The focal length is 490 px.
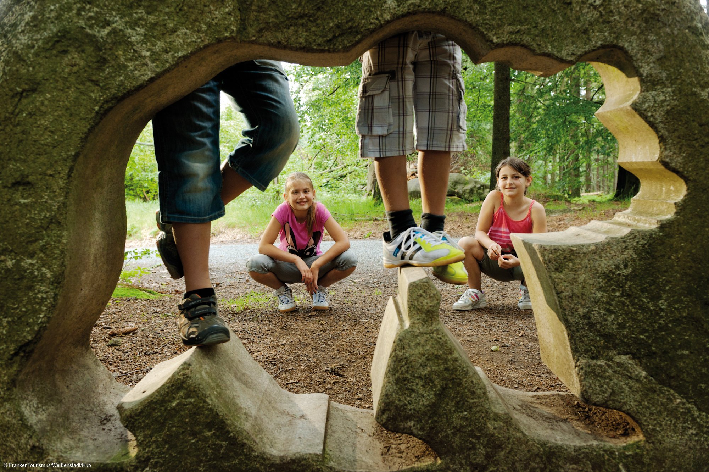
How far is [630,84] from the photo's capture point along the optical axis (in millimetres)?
1665

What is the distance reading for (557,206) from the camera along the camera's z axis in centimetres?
1075

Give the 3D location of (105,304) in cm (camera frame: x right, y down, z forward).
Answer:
(-97, 27, 192)

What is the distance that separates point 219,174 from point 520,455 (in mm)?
1522

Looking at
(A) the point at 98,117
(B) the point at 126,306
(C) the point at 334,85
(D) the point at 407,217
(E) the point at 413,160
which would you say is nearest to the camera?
(A) the point at 98,117

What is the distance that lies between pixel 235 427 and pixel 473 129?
14.9 metres

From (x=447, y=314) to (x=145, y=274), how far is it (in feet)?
13.0

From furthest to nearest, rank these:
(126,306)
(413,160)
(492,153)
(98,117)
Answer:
(413,160)
(492,153)
(126,306)
(98,117)

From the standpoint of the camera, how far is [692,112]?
161 cm

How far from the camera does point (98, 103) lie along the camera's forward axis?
1482 mm

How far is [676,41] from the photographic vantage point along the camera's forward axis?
1601 millimetres

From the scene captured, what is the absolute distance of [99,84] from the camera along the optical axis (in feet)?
4.84

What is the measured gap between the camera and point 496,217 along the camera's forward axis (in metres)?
4.32

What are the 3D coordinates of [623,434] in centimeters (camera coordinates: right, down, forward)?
(94, 69, 173)

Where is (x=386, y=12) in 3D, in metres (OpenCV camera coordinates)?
(0.10, -0.69, 1.52)

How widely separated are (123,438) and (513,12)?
1913 millimetres

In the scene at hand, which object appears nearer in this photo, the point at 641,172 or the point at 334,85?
the point at 641,172

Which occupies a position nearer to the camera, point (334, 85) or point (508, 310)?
point (508, 310)

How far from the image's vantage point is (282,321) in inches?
157

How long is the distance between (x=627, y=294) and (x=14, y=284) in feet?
6.44

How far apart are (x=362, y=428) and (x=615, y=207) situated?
9472 mm

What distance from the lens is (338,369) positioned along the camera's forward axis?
2924 millimetres

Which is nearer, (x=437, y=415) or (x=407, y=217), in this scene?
(x=437, y=415)
